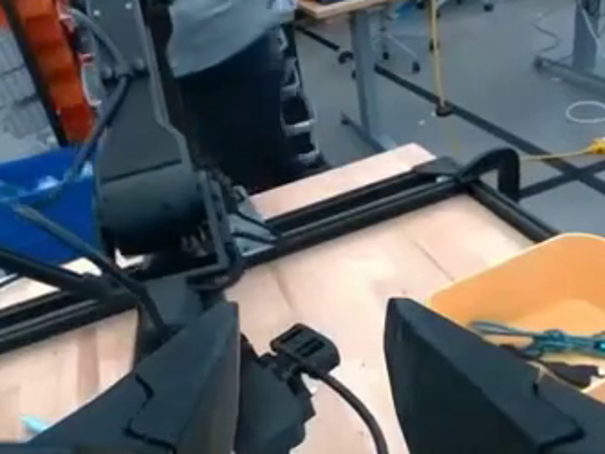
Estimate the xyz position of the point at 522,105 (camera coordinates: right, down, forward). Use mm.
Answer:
(1129, -625, 3100)

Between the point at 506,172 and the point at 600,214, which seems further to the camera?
the point at 600,214

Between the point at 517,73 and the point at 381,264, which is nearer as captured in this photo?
the point at 381,264

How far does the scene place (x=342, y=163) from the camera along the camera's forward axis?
9.283 feet

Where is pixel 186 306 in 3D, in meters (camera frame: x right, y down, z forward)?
(-0.065, 0.044, 0.323)

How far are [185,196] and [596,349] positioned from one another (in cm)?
43.0

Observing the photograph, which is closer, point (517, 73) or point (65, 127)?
point (65, 127)

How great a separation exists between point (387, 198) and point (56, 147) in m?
2.332

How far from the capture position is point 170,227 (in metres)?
0.350

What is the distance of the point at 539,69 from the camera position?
3.466 meters

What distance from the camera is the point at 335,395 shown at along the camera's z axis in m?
0.578

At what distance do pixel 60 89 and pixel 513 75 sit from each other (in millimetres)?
2493

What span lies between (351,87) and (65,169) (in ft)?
6.097

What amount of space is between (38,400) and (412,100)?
3066 millimetres

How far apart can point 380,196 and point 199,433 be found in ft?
2.631

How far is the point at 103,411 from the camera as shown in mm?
62

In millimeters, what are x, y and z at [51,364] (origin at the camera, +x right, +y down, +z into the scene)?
(-305, 167, 685)

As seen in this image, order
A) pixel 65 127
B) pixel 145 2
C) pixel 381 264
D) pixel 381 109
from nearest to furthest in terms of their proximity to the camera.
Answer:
pixel 145 2 < pixel 381 264 < pixel 65 127 < pixel 381 109

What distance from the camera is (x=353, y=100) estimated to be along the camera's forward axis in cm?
346.8

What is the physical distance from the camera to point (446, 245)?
2.485 ft

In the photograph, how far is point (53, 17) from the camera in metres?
2.346

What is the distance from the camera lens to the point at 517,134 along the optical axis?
2.850 metres

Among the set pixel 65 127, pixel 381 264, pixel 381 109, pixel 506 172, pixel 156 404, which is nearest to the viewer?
pixel 156 404
